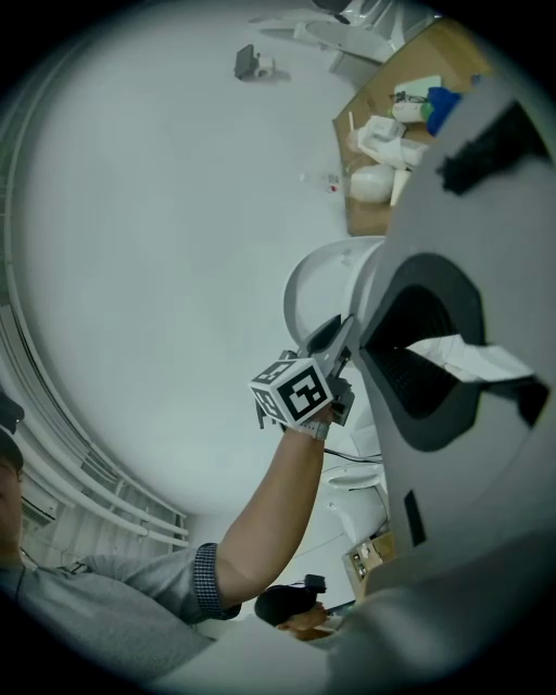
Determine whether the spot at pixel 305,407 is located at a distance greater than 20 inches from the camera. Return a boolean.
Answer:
False
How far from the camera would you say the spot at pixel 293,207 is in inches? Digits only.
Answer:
19.7
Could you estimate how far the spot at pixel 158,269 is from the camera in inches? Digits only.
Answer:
20.0
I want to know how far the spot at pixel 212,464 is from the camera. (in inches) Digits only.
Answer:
39.5
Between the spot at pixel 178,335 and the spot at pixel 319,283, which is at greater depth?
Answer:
spot at pixel 178,335
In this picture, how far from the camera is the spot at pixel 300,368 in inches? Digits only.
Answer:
7.2
